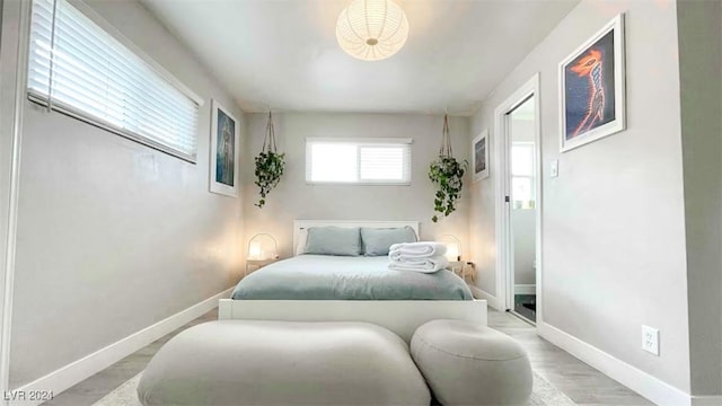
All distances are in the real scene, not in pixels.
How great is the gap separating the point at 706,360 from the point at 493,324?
160 cm

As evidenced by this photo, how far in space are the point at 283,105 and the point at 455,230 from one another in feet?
8.98

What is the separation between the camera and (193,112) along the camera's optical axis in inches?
121

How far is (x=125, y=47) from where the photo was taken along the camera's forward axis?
212 centimetres

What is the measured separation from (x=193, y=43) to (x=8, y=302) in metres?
2.20

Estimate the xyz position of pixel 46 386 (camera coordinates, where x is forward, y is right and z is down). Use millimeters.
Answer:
(1589, -1479, 863)

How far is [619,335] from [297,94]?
11.6 ft

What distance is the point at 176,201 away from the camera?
276cm

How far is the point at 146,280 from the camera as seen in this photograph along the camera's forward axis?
236 centimetres

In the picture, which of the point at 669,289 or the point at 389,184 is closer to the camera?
the point at 669,289

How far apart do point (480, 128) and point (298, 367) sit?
3658 millimetres

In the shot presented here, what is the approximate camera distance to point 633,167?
5.92ft

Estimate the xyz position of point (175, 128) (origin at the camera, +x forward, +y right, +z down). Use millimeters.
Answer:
(2748, -1511, -611)

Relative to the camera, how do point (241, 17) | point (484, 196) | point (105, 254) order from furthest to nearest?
point (484, 196), point (241, 17), point (105, 254)

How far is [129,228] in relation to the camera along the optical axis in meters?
2.18

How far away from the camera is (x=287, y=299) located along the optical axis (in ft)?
6.88

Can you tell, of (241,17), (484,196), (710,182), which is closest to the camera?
(710,182)

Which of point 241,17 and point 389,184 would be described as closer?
point 241,17

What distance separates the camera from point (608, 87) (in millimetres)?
1985

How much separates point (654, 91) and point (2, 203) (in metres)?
3.02

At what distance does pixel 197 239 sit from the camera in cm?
315

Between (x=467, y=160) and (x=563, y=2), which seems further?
(x=467, y=160)

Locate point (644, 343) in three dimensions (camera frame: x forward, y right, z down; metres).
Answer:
(1.70, 1.43, 0.71)
